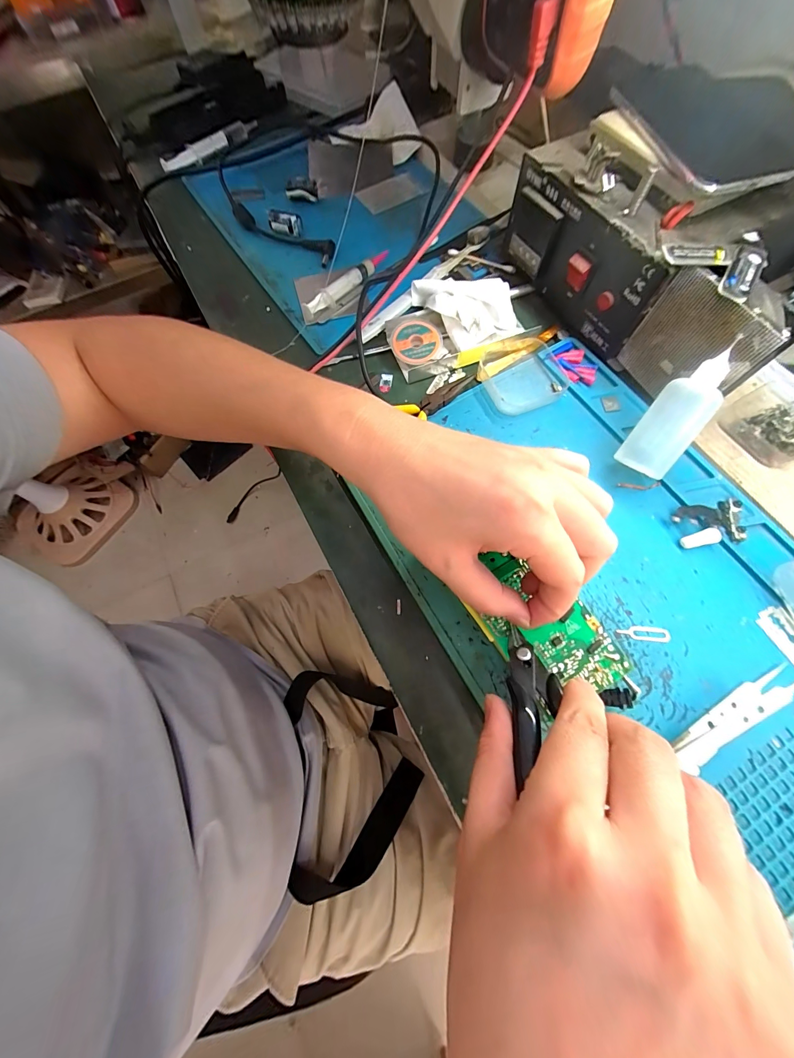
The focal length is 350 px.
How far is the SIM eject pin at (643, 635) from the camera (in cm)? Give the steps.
Edges: (616, 631), (671, 636)
True size ≈ 3.6 cm
Size in pixels = √((671 - 616)² + (636 - 631)²) = 55 px
Distance = focal length · true size / size in pixels = 350 · 3.6 / 55 = 22.9 cm
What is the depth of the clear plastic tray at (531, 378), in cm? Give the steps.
Edges: (494, 407), (558, 366)
True size ≈ 6.5 cm
Size in pixels = √((558 - 494)² + (407 - 366)²) = 76 px
Distance = focal length · true size / size in pixels = 350 · 6.5 / 76 = 29.9 cm
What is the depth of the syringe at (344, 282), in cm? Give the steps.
Edges: (302, 312), (388, 254)
True size ≈ 10.2 cm
Size in pixels = √((388 - 302)² + (312 - 254)²) = 104 px
Distance = focal length · true size / size in pixels = 350 · 10.2 / 104 = 34.3 cm
